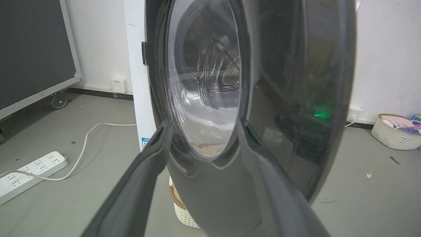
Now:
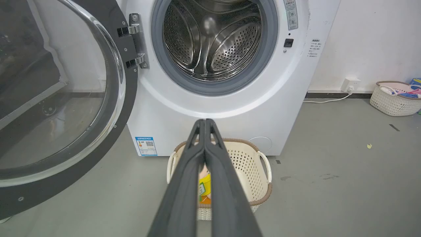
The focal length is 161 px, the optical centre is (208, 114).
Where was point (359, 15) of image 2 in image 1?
[365, 49]
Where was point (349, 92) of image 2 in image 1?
[351, 121]
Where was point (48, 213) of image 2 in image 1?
[44, 203]
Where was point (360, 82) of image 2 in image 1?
[362, 112]
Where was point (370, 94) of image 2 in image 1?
[372, 125]
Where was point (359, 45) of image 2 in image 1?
[363, 77]
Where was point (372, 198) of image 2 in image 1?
[369, 227]
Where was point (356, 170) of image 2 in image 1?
[354, 197]
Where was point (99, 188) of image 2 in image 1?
[98, 185]
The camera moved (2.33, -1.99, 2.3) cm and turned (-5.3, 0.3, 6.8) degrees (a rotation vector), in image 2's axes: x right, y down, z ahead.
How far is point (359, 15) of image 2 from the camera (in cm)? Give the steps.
Same point in image 1: (365, 49)
Lens distortion: too large to triangulate
Depth by eye: about 83.7 cm
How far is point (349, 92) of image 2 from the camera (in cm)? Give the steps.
Same point in image 1: (351, 121)
Lens distortion: too large to triangulate
Depth by eye: about 108.6 cm
